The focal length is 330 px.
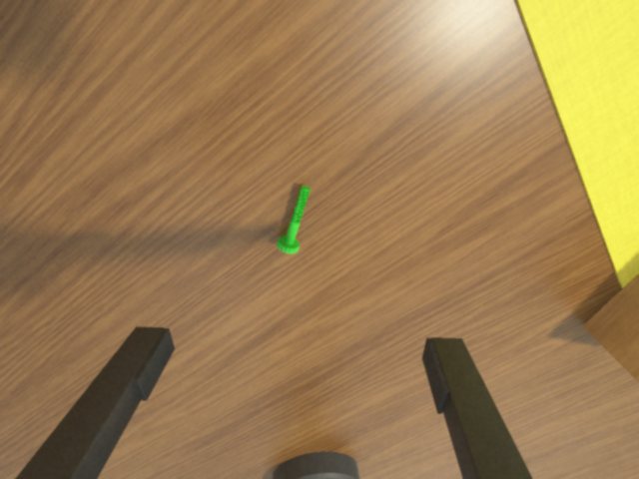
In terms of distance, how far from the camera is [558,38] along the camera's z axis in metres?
0.142

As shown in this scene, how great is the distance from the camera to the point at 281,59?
13.6cm

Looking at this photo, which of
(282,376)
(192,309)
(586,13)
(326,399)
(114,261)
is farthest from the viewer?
(326,399)

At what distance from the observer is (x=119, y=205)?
0.534 ft

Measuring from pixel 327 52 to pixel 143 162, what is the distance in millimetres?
95

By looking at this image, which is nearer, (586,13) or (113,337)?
(586,13)

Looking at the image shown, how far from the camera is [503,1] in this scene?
5.26 inches

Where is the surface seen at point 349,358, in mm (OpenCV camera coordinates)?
(23, 89, 250)

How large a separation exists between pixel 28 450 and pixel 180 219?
0.263m

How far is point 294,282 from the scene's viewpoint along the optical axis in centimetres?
20.3

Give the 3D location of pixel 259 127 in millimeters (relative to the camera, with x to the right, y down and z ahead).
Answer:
(-27, -51, 150)

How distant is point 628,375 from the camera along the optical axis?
0.311m

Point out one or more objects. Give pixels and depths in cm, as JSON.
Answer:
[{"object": "bolt", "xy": [290, 240], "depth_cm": 17.6}]

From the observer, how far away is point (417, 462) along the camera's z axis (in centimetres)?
36.4

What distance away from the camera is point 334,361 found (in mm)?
250

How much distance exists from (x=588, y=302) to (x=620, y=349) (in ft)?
0.113

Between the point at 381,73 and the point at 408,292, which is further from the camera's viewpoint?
the point at 408,292

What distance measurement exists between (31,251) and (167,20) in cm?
13.5
